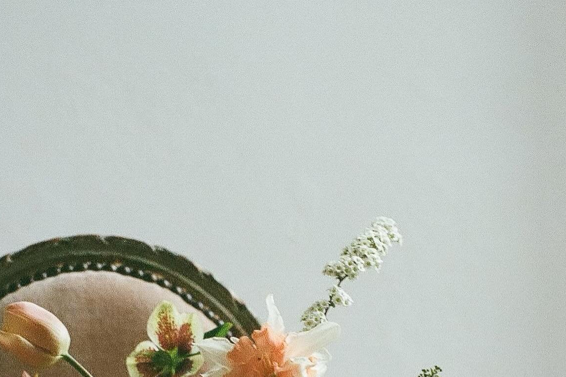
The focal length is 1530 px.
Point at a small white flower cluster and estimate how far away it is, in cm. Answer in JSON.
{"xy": [353, 267], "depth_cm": 92.1}
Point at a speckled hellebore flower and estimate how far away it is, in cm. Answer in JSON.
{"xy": [165, 358], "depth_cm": 97.1}
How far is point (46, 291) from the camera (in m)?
1.43
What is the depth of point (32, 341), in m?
0.96
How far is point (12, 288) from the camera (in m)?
1.43
